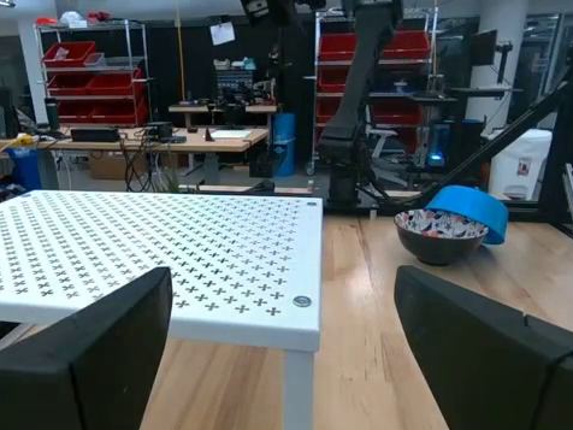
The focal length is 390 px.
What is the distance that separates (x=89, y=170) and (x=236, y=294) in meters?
3.813

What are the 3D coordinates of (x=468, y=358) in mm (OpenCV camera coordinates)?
(36, 29, 80)

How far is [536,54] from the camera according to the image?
409.0 centimetres

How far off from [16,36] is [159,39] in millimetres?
1990

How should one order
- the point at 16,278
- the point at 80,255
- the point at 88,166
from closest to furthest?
the point at 16,278 → the point at 80,255 → the point at 88,166

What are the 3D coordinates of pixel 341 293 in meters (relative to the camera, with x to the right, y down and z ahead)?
(0.066, 0.096, 0.485)

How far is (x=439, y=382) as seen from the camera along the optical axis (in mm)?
90

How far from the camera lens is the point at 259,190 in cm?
88.6

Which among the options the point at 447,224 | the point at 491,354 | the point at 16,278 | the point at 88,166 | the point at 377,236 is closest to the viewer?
the point at 491,354

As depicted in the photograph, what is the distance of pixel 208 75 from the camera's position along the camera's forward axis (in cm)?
517.9

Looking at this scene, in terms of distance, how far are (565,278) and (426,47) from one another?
464.1 cm

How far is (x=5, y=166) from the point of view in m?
2.762

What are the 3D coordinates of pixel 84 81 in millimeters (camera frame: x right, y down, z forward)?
(-2846, -1887, 5262)

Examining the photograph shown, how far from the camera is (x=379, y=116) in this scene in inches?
181.16

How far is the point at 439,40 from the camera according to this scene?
177.22 inches

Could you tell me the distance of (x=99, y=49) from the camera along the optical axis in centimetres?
520.9

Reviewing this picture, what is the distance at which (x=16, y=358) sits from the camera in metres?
0.055

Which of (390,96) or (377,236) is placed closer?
(377,236)

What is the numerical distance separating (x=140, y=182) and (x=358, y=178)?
6.059ft

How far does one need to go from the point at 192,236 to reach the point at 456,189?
0.443 m

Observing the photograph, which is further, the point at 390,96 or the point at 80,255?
the point at 390,96

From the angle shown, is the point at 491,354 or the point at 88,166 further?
the point at 88,166

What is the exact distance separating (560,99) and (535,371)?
0.774m
